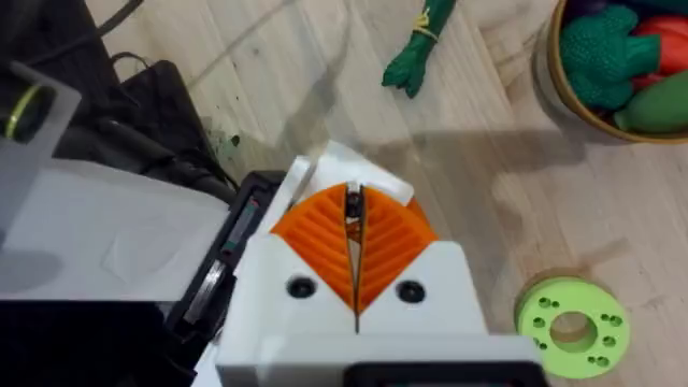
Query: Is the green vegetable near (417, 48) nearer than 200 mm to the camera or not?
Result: no
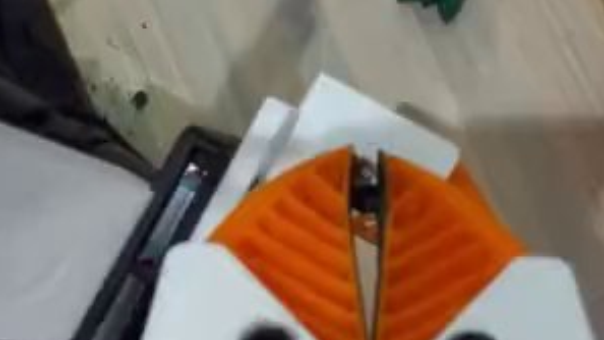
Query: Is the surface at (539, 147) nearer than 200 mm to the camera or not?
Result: no
